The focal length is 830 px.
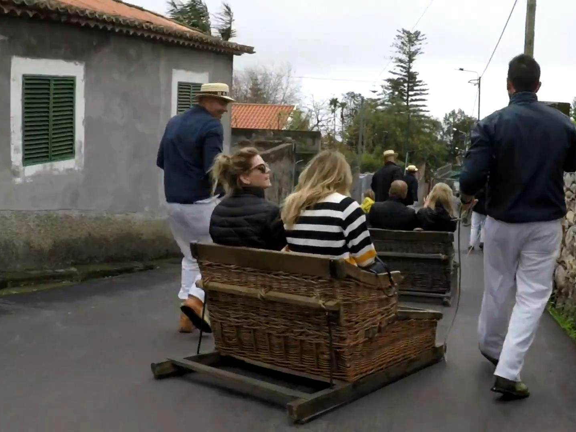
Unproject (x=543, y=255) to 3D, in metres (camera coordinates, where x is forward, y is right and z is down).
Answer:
(5.24, 1.61, 0.25)

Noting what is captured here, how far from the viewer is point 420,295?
8.73m

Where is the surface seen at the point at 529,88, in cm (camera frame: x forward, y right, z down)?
(545, 159, -84)

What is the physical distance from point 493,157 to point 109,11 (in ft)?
29.1

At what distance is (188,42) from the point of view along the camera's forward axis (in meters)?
12.7

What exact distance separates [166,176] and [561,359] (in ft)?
11.4

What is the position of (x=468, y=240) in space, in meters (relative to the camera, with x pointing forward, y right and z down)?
(16.56, 3.61, 0.48)

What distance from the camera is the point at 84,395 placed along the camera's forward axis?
5.19 meters

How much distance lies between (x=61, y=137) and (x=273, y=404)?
20.9 feet

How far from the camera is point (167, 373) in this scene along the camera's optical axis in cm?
555

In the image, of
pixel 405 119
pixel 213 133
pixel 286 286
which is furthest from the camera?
pixel 405 119

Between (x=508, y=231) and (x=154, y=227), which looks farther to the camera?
(x=154, y=227)

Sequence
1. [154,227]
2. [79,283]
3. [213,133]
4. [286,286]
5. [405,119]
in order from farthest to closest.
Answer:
[405,119]
[154,227]
[79,283]
[213,133]
[286,286]

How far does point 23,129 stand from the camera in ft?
31.6

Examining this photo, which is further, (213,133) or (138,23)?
(138,23)

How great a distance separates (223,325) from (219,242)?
56 centimetres

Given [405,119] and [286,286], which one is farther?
[405,119]

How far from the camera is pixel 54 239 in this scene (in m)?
9.91

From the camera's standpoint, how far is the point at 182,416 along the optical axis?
483 cm

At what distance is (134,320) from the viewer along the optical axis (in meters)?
7.55

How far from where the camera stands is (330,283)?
186 inches

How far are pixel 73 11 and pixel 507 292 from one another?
21.5 feet

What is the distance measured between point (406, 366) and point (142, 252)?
22.5ft
